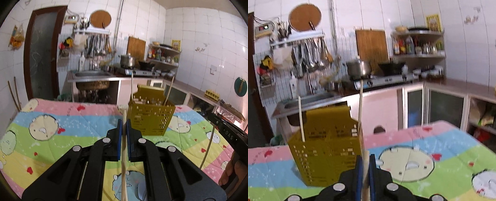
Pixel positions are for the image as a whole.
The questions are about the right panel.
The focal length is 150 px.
Give the depth of the yellow holder at (326, 154) relative to the camera. Reply in plain English. The camera sees the yellow holder at (326, 154) at a depth of 0.26 m.
What's the distance to pixel (393, 47) from the camera position? Reply in plain English. Judging by eye, pixel (393, 47) is 1.99 m from the camera.
What's the depth of pixel (413, 49) in this frame? Reply in plain English. The camera is separated from pixel (413, 49) by 1.90 m.
is pixel (302, 25) nearer to camera compared to pixel (308, 177) no
Distance from camera to pixel (264, 69): does it exceed 2 m? no
